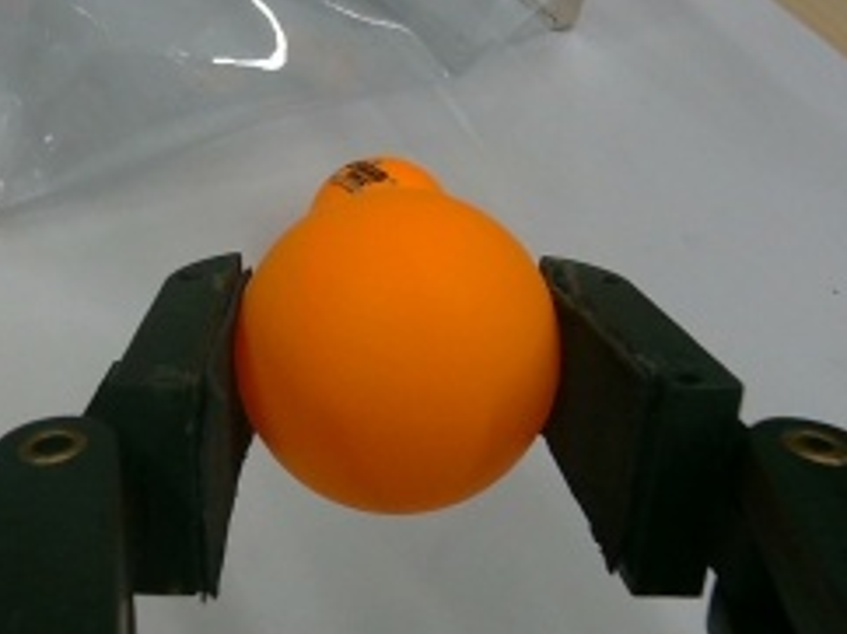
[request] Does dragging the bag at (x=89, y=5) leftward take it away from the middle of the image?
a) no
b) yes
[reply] b)
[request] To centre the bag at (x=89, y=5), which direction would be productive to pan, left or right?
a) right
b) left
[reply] b)
